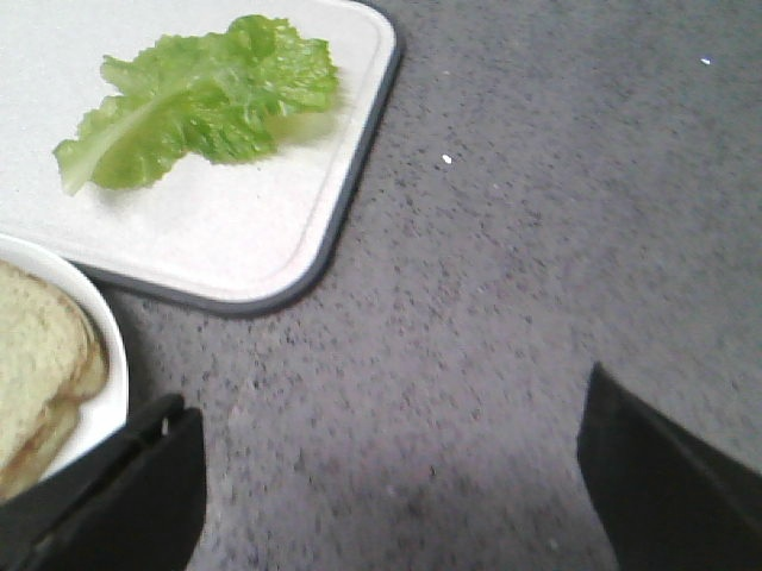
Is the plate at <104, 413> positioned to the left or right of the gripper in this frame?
left
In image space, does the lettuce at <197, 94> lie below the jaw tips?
no
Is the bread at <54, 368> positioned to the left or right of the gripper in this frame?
left
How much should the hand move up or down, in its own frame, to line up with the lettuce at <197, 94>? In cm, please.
4.9 centimeters up
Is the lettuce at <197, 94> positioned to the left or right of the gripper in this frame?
left
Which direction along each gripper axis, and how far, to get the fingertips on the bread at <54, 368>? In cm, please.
12.9 centimeters left; 4.5 centimeters down; 10.3 centimeters forward
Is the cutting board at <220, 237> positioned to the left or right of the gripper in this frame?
left
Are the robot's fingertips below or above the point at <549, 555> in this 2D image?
above
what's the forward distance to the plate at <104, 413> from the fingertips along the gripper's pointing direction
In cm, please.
10.2 centimeters
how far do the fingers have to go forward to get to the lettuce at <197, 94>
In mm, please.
234 millimeters
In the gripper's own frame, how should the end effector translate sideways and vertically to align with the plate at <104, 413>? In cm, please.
11.3 centimeters left; 6.4 centimeters down
